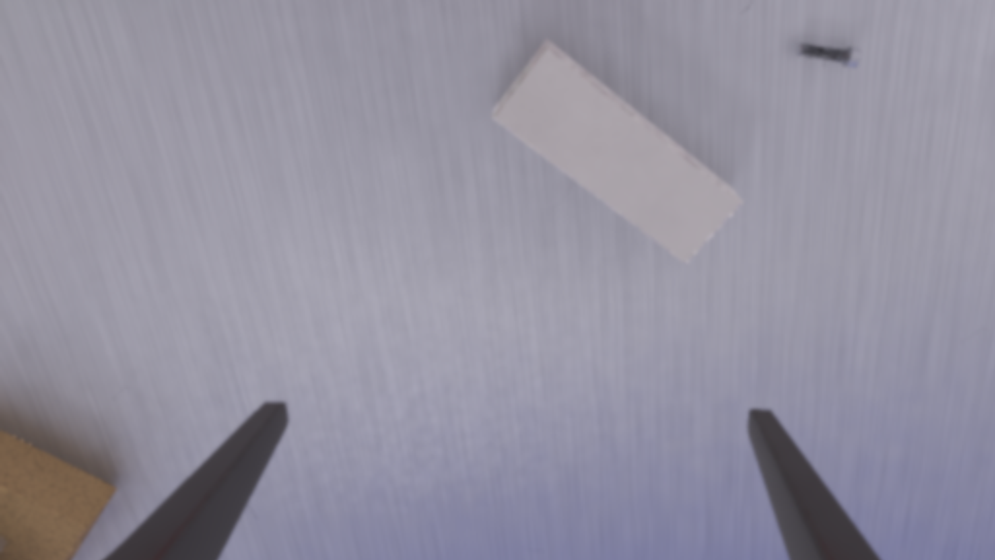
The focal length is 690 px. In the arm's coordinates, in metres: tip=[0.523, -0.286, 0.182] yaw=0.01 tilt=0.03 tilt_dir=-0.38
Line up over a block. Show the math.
Block: pixel (615, 152)
Where the gripper would land: (527, 232)
Gap right in the picture: about 0.026 m
Gap up in the picture: about 0.033 m
Picture right, in the arm's axes = (cos(yaw), sin(yaw)) = (cos(0.01), sin(0.01)) = (1.000, 0.010)
Picture up, in the arm's axes = (-sin(yaw), cos(yaw)) = (-0.010, 1.000)
Move = gap right * picture right + gap up * picture up = 0.026 * (1.000, 0.010) + 0.033 * (-0.010, 1.000) = (0.026, 0.033) m
New position = tip + move = (0.523, -0.286) + (0.026, 0.033) = (0.549, -0.253) m
Distance to move = sqrt(0.026^2 + 0.033^2) = 0.042 m
Lined up already (within 0.02 m)? 0.042 >= 0.02, so no
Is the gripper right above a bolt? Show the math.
Bolt: pixel (828, 53)
Where the gripper would land: (527, 232)
Gap right in the picture: about 0.092 m
Gap up in the picture: about 0.061 m
Picture right, in the arm's axes = (cos(yaw), sin(yaw)) = (cos(0.01), sin(0.01)) = (1.000, 0.010)
Picture up, in the arm's axes = (-sin(yaw), cos(yaw)) = (-0.010, 1.000)
Move = gap right * picture right + gap up * picture up = 0.092 * (1.000, 0.010) + 0.061 * (-0.010, 1.000) = (0.091, 0.062) m
New position = tip + move = (0.523, -0.286) + (0.091, 0.062) = (0.614, -0.224) m
Distance to move = sqrt(0.091^2 + 0.062^2) = 0.110 m
Lined up (within 0.02 m)? 0.110 >= 0.02, so no
